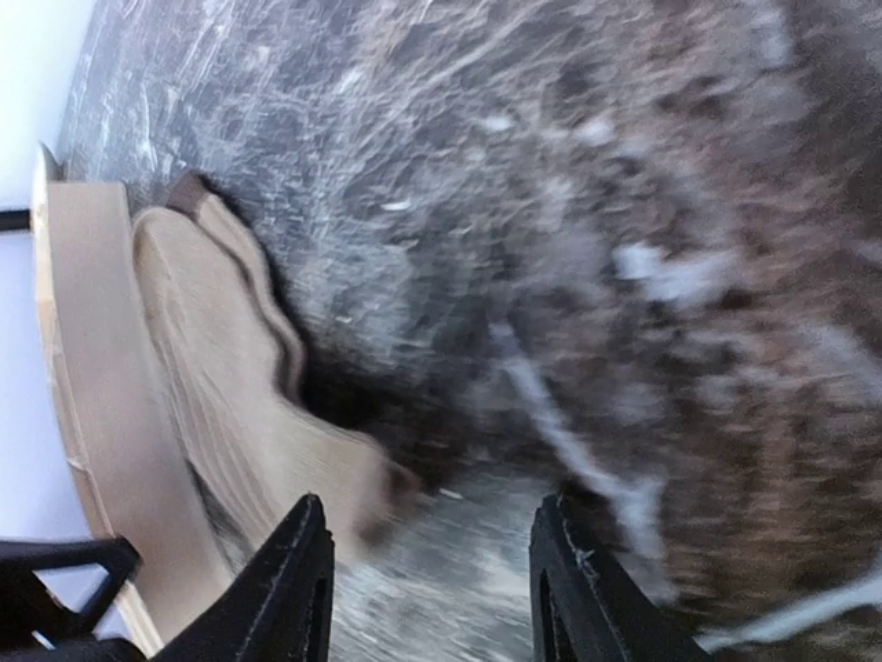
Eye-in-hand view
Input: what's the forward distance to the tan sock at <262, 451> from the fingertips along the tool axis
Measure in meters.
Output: Roughly 0.040 m
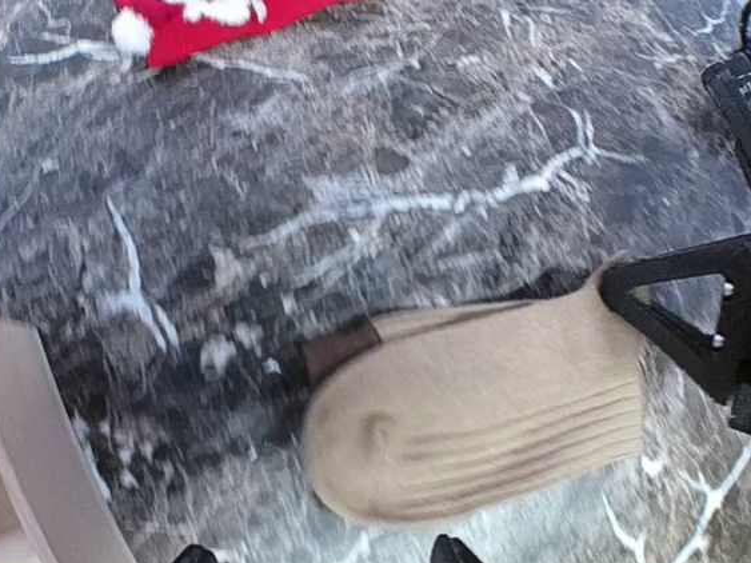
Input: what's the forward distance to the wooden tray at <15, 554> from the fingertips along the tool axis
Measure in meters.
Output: Roughly 0.011 m
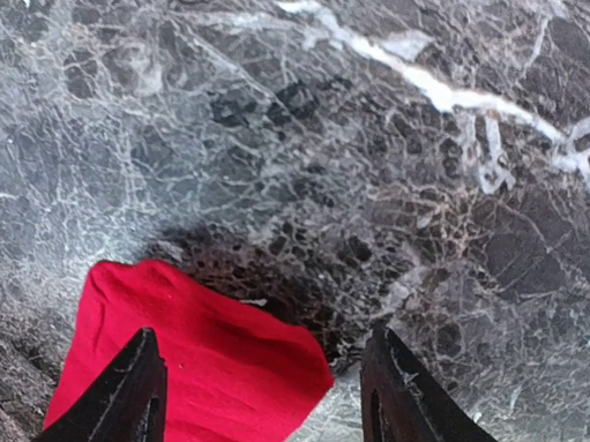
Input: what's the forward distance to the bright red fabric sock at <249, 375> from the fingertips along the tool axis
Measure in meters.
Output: Roughly 0.007 m
